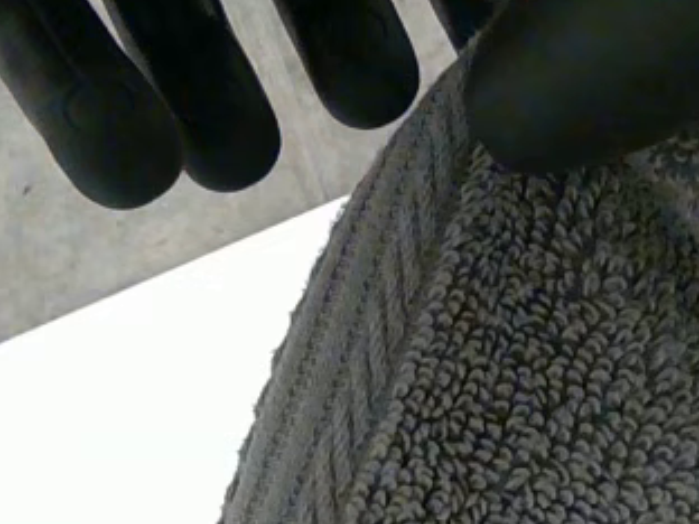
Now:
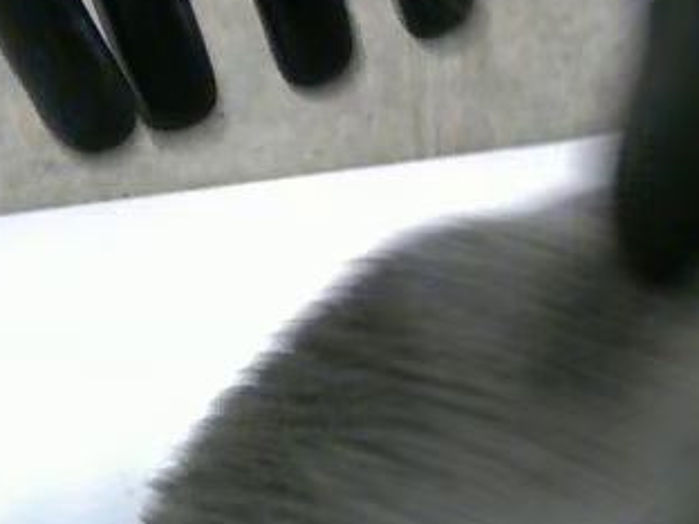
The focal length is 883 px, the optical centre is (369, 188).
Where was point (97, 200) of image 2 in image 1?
[28, 328]
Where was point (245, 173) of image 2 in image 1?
[156, 266]
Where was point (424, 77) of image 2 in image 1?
[295, 136]
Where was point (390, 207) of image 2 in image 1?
[285, 270]
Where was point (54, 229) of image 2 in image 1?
out of view
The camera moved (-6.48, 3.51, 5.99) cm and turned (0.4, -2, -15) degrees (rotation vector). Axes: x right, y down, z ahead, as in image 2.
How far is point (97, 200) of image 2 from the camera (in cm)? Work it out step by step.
Same point in image 1: (28, 328)
Lens distortion: small
With the camera's turn undone = (28, 328) rotated by (-0.4, 2, 15) degrees = (37, 244)
Disparity in x = 37 − 97 = -60 px
Pixels from centre = 37 − 369 = -332 px
Depth = (focal length × move right − pixels from centre × move ahead) / disparity = (883 × (-6.48) − (-332) × 5.99) / (-60) = (-5721.84 − (-1988.68)) / (-60) = -3733.16 / (-60) = 62.2 cm
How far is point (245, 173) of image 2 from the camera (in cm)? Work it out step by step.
Same point in image 1: (156, 266)
Lens distortion: small
With the camera's turn undone = (156, 266) rotated by (-0.4, 2, 15) degrees = (174, 218)
Disparity in x = 174 − 245 = -71 px
Pixels from centre = 174 − 369 = -195 px
Depth = (focal length × move right − pixels from centre × move ahead) / disparity = (883 × (-6.48) − (-195) × 5.99) / (-71) = (-5721.84 − (-1168.05)) / (-71) = -4553.79 / (-71) = 64.1 cm
